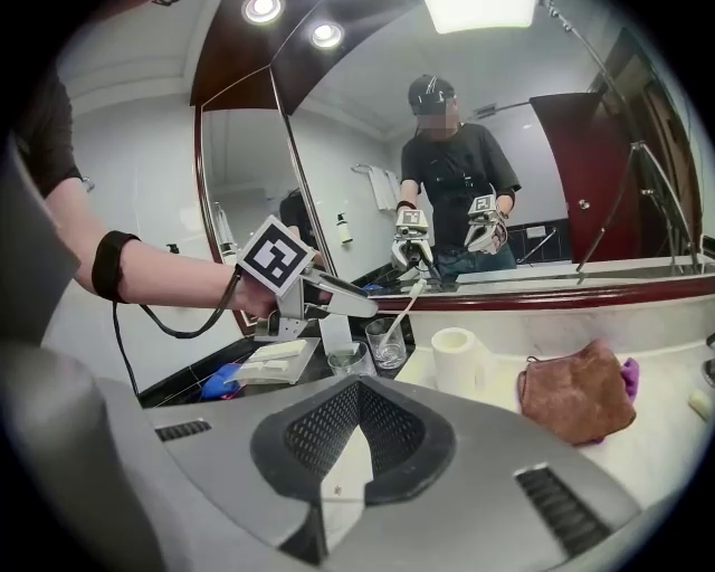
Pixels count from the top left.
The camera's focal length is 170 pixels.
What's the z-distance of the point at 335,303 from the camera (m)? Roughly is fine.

Approximately 0.22 m.

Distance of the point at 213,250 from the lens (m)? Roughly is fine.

Approximately 0.48 m.

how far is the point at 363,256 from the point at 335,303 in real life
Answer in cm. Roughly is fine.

Approximately 89 cm.

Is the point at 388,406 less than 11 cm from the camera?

Yes.

